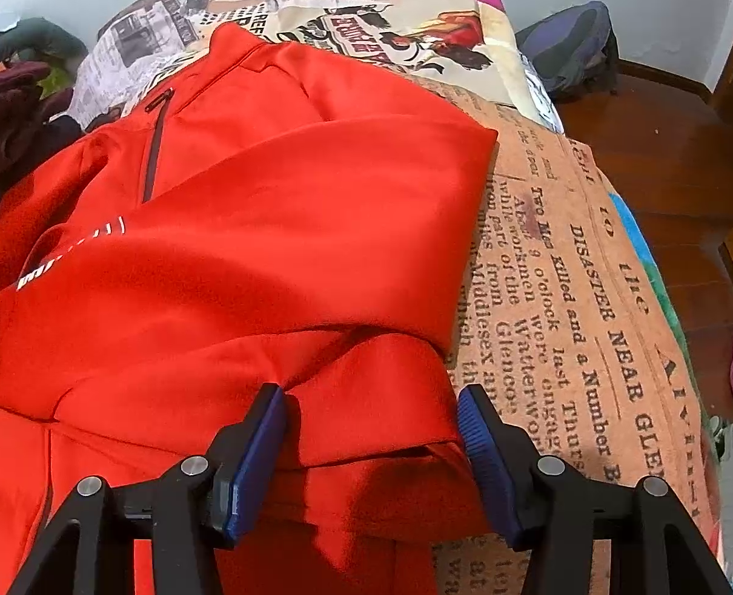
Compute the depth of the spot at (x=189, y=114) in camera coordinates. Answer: 9.4 inches.
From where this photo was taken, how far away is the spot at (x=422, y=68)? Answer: 14.0 inches.
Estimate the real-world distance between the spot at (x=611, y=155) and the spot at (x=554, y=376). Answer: 43.7 inches.
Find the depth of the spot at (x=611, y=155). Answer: 35.2 inches.
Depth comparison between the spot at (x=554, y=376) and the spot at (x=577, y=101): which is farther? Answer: The spot at (x=577, y=101).
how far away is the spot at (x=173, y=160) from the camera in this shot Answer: 9.0 inches.
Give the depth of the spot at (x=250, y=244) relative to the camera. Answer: 5.8 inches.
